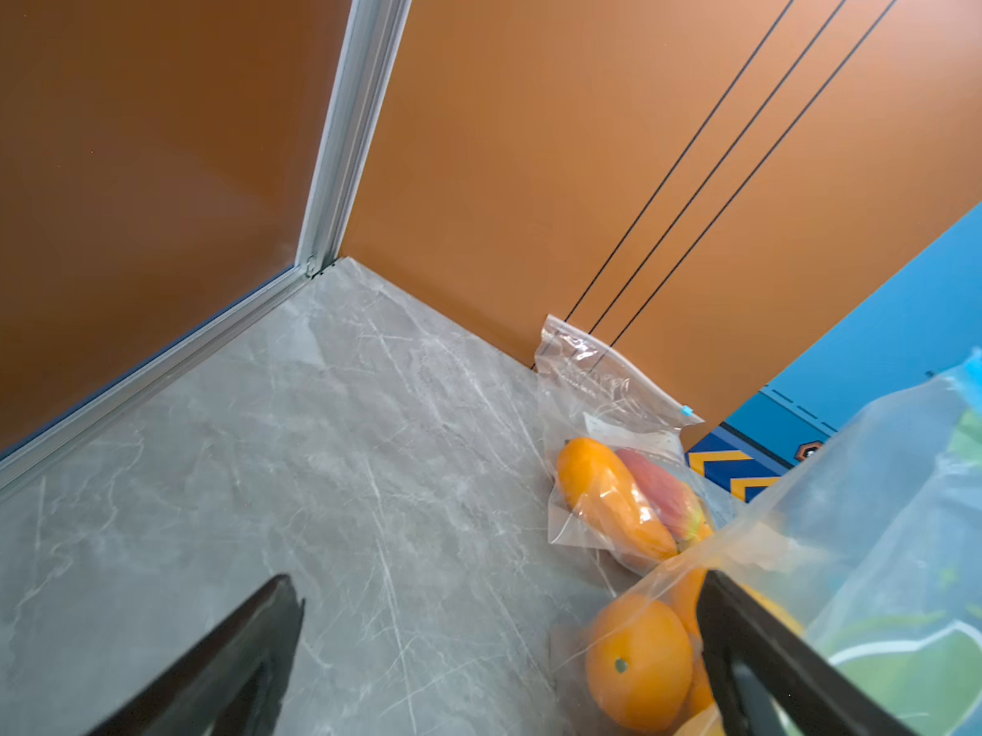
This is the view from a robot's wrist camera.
The distance separating the green zipper strip from the fingertips is 18.9 centimetres.
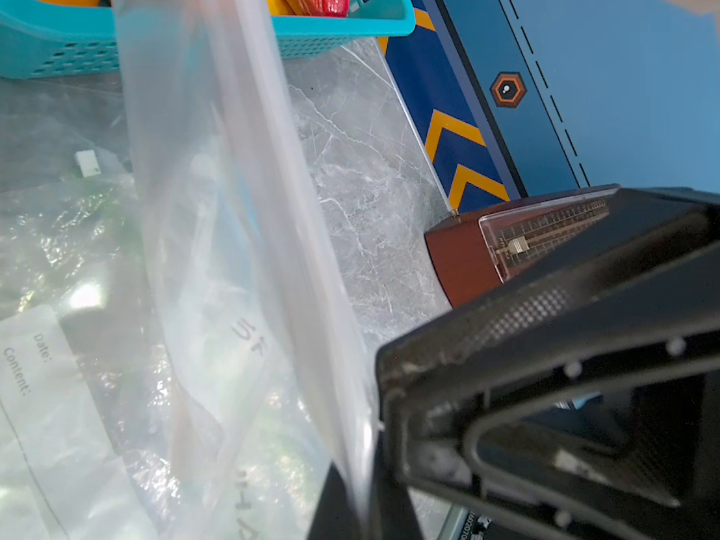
The distance separating the turquoise basket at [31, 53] from the fingertips is 22.9 centimetres.
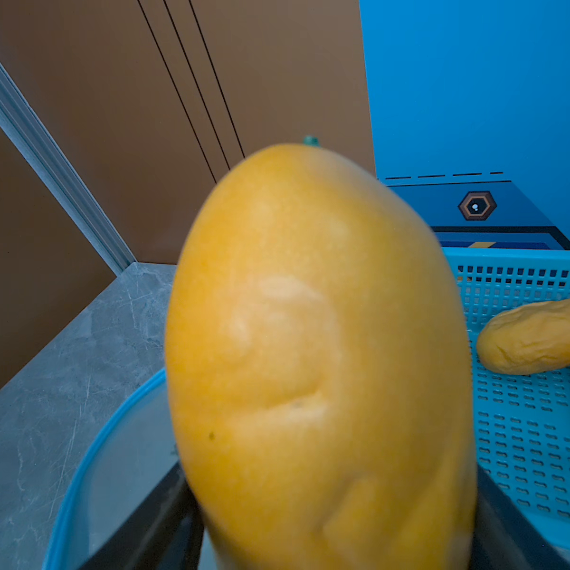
The distance separating the smooth orange-yellow mango at [320, 357] from the fingertips is 5.2 centimetres.
